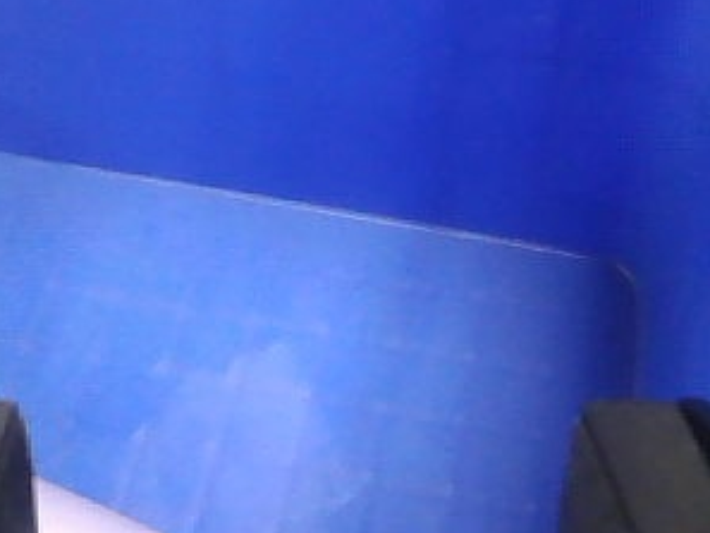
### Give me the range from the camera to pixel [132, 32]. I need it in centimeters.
The camera is 32.3 cm from pixel [132, 32].

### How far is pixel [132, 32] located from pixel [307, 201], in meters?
approx 0.082 m

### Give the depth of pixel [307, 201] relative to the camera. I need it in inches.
Estimated at 14.7 in.

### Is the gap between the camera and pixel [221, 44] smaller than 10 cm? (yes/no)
No.

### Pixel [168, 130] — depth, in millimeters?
356 mm.

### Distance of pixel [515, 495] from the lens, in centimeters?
Roughly 32.4 cm.

